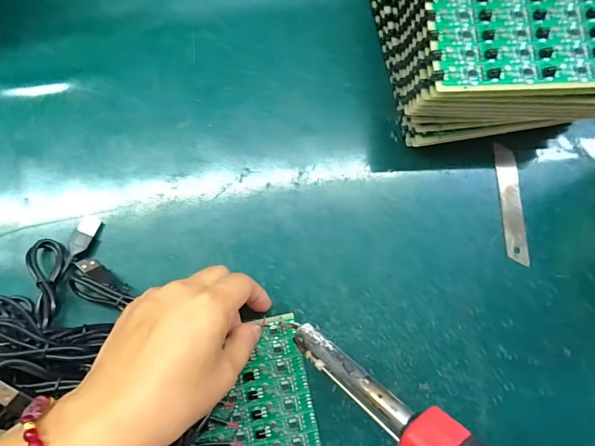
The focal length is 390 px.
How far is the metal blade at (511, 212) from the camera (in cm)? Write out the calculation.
Endpoints: (503, 145), (519, 264)
Physical span ≈ 9.8 cm
Span in pixels = sqrt((519 - 503)^2 + (264 - 145)^2) = 120 px
Depth = focal length * physical span / span in pixels = 390 * 9.8 / 120 = 31.9 cm
